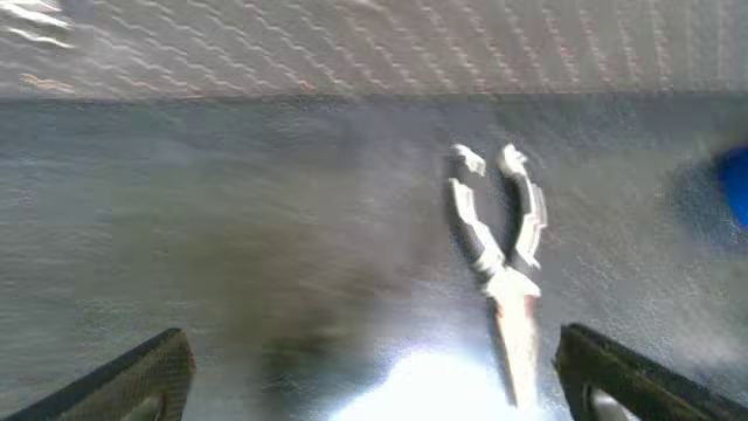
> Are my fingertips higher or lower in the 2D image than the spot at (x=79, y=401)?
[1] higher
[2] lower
1
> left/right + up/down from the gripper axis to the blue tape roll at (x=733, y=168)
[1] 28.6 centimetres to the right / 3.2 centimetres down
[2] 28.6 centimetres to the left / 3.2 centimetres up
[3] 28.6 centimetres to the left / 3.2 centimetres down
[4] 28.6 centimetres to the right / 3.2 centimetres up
1
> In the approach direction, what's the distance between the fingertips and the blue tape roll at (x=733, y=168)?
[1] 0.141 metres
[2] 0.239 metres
2
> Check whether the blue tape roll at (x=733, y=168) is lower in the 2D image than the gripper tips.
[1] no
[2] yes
1
